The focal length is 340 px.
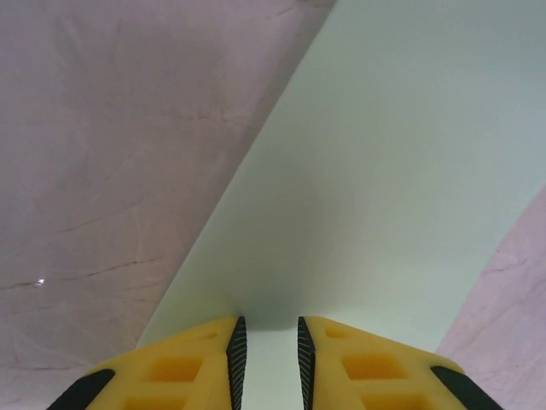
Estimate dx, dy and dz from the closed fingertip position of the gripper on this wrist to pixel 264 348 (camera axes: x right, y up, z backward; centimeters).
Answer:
(-0.2, -0.6, -0.5)

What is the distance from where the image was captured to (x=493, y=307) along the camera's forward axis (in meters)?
0.13

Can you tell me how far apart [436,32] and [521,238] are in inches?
3.21

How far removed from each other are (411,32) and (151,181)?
7.1cm

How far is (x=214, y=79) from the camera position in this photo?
0.233 ft

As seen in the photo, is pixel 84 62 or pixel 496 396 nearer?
pixel 84 62

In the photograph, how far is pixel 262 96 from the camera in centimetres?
7.5

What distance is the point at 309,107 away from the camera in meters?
0.08

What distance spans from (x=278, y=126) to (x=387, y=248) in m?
0.05

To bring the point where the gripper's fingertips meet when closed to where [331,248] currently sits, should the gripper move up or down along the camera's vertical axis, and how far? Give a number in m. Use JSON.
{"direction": "up", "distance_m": 0.023}

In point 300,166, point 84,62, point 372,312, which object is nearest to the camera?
point 84,62

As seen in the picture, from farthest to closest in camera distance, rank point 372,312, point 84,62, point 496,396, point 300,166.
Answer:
point 496,396
point 372,312
point 300,166
point 84,62

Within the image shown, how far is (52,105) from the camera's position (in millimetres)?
63

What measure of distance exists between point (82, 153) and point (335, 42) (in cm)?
6.0

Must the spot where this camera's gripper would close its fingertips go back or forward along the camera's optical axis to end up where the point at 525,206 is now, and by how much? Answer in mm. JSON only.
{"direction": "forward", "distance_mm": 21}

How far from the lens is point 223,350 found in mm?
70

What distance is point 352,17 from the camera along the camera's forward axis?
7.6 cm

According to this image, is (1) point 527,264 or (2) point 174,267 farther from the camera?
(1) point 527,264

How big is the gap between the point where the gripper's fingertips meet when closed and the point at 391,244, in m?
0.04

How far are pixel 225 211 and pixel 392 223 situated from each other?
1.94 inches

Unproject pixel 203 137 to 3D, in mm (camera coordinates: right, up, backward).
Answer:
(-14, 15, -74)

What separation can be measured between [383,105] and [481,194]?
0.159 feet

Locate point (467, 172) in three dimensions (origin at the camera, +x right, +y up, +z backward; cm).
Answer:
(6.0, 1.0, -10.0)

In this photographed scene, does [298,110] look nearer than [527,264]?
Yes

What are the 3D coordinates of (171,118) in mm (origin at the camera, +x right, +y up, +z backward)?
(-20, 19, -71)

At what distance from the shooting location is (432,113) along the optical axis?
90 millimetres

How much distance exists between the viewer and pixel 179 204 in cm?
7.7
